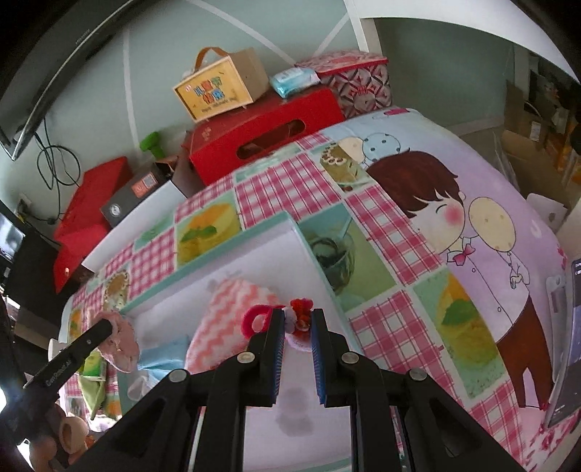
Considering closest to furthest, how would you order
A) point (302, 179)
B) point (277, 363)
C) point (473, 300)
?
point (277, 363) < point (473, 300) < point (302, 179)

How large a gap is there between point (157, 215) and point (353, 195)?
1.301ft

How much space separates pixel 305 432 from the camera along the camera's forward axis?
0.139 meters

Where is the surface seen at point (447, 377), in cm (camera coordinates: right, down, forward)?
(11.8, 9.3, 12.4)

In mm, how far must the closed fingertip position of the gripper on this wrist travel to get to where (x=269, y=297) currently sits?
60

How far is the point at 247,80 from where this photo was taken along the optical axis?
14.24 inches

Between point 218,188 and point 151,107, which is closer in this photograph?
point 218,188

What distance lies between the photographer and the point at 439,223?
0.187 m

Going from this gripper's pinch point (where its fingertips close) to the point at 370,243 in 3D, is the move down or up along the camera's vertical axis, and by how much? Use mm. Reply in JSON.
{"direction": "up", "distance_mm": 49}

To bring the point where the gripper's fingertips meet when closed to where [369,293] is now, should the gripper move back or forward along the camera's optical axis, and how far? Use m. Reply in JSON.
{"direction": "forward", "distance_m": 0.056}

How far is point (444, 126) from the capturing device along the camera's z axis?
70.0 cm

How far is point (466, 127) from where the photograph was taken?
0.713m

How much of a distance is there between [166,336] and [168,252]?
13.8 cm

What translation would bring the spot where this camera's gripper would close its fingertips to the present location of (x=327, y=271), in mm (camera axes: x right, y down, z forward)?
(30, -22, 82)

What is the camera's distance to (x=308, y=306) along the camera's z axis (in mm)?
125

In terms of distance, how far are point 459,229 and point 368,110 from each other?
46.0cm

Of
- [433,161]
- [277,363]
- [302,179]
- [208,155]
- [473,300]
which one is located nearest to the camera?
[277,363]

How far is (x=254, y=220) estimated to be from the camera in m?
0.279

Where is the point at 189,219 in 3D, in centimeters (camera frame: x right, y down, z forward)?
(-17.1, -5.9, 33.0)

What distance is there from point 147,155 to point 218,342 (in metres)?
0.697

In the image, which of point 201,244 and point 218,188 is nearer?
point 201,244

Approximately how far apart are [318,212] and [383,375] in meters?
0.204

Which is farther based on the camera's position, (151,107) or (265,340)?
(151,107)

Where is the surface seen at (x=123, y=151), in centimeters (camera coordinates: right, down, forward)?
(-55.3, -33.8, 50.5)

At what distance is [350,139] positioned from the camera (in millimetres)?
298

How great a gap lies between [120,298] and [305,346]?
1.231 feet

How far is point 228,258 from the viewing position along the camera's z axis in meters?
0.248
